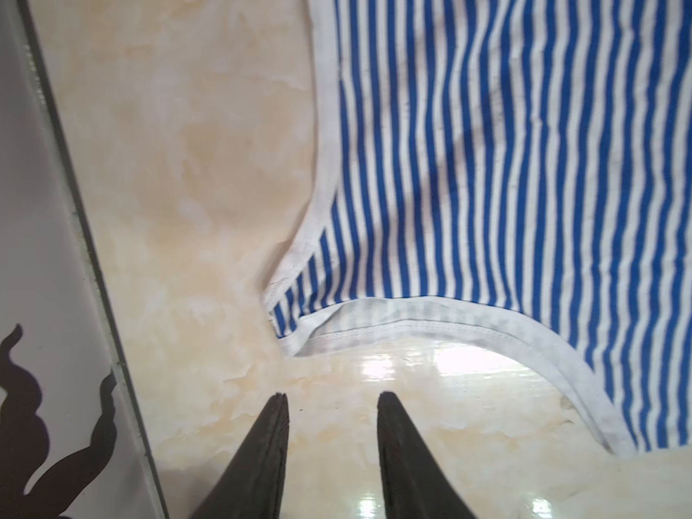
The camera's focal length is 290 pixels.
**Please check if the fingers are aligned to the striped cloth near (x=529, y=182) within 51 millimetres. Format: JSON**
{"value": false}

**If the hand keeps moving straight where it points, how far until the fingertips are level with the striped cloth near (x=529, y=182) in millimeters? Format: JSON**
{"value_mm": 86}

